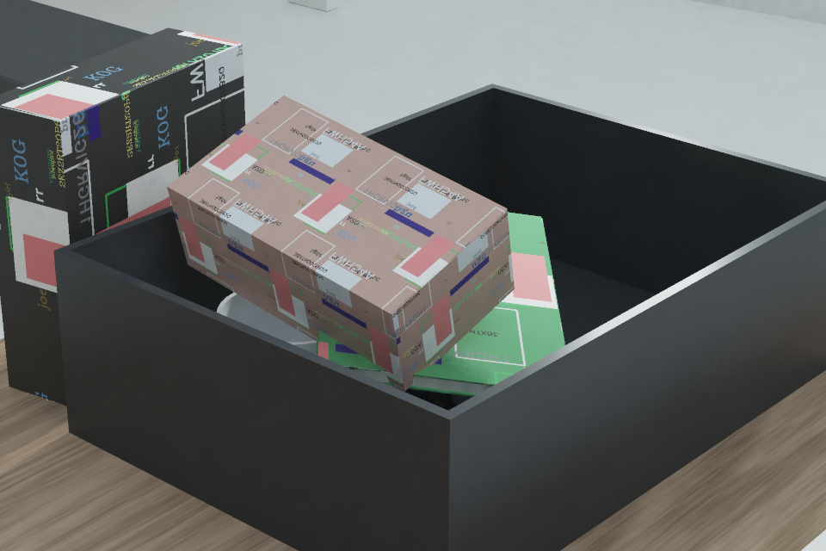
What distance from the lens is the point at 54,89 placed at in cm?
111.4

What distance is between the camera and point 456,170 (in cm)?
133.1

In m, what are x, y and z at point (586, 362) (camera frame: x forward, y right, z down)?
(0.972, 0.091, 0.045)

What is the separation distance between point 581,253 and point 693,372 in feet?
0.913

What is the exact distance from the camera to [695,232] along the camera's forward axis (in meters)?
1.256

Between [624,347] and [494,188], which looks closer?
[624,347]

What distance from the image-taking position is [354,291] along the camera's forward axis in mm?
984

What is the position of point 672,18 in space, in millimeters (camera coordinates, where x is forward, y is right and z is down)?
(4067, 568, -562)

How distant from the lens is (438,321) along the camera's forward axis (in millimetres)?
1010

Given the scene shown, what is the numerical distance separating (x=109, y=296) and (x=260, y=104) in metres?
2.522

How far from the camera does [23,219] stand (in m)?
1.111

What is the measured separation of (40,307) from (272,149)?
18.2 cm

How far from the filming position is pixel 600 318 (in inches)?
49.60

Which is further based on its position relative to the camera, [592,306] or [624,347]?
[592,306]

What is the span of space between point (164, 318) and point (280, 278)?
67mm

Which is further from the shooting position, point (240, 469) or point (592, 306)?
point (592, 306)

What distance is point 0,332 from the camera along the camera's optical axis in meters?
2.656
